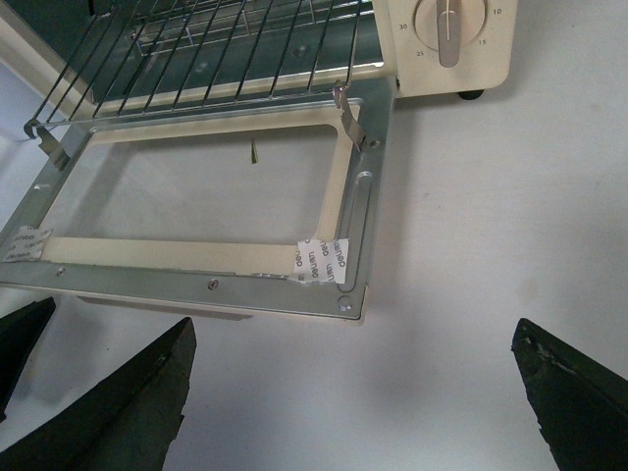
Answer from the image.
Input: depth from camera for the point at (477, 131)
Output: 26.3cm
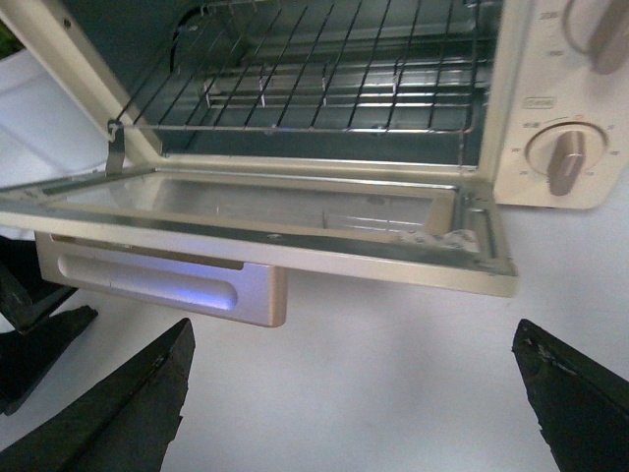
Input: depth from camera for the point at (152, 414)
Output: 7.8cm
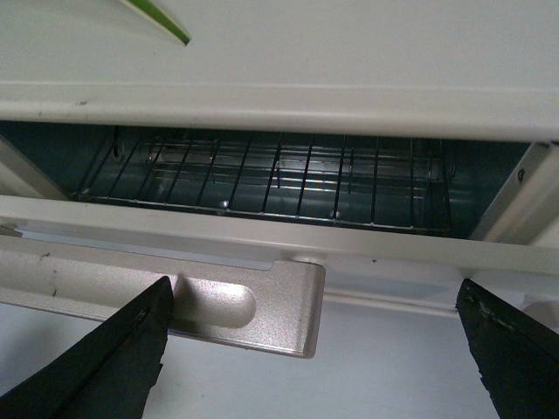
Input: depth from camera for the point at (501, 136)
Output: 8.9cm
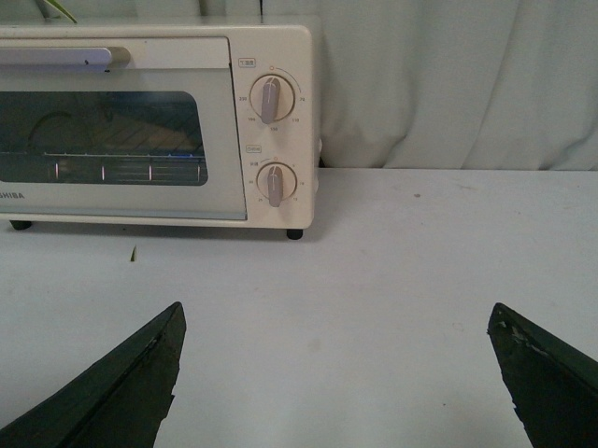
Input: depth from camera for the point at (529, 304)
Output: 32.0cm
